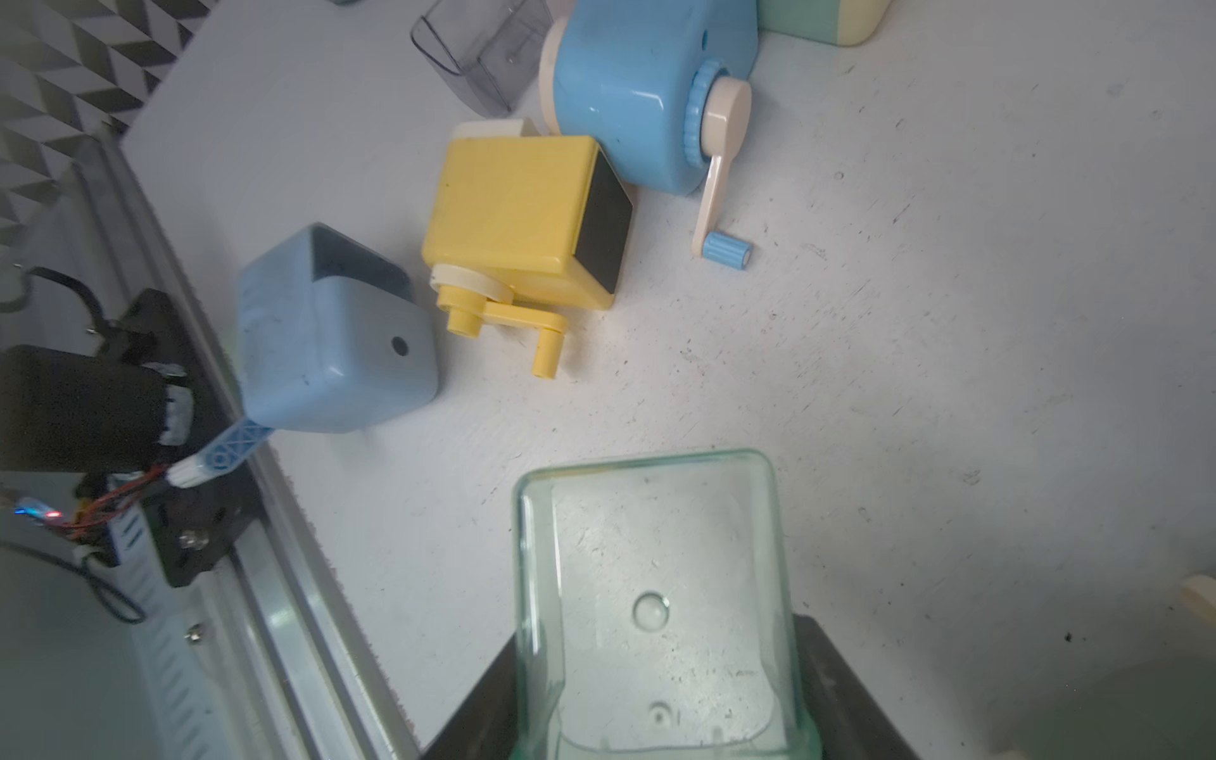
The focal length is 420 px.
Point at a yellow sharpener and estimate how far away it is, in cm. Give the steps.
Location: (534, 207)
Opposite edges: (430, 222), (619, 270)
Size in the image = sqrt((619 - 430)^2 + (270 - 222)^2) = 195 px
True size: about 8.2 cm
Depth = focal length * true size / size in the image = 420 * 8.2 / 195 = 17.7 cm
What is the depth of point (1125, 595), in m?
0.134
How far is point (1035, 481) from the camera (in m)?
0.145
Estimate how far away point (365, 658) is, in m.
0.207
